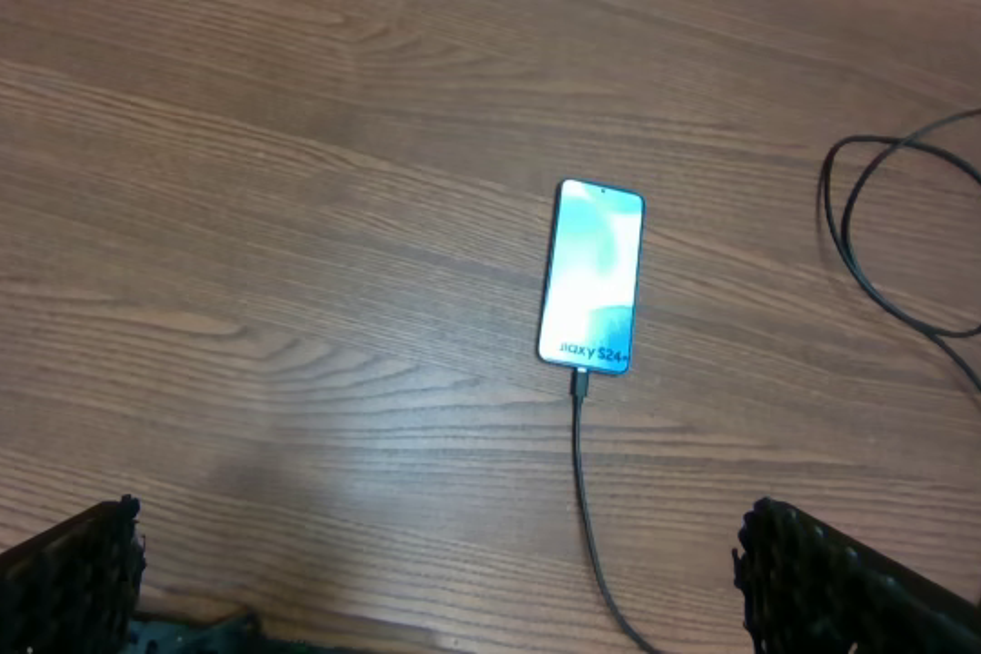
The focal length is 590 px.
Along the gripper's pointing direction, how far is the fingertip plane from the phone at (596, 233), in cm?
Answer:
40.2
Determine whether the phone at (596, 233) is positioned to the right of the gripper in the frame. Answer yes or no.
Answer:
Yes
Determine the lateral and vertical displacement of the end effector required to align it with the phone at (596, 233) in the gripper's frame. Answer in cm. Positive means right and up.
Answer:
14.3, -7.3
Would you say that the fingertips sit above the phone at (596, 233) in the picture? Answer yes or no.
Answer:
No
